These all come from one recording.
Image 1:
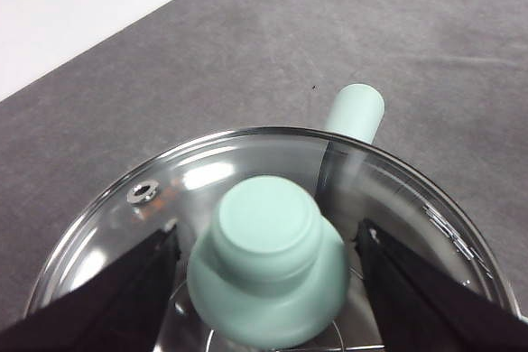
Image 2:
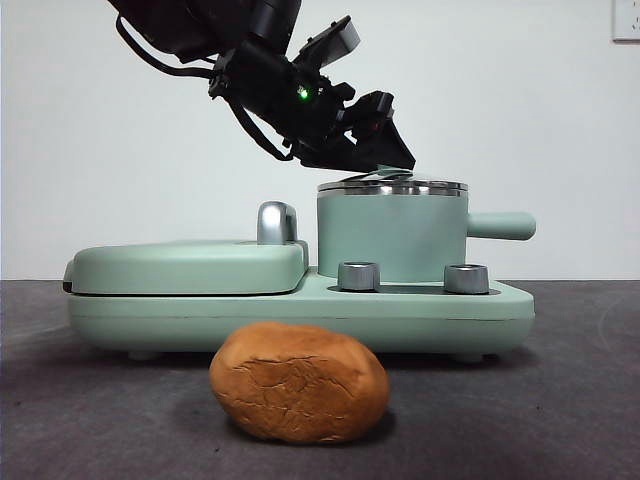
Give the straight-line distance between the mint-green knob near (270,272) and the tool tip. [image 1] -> ~0.8 inches.
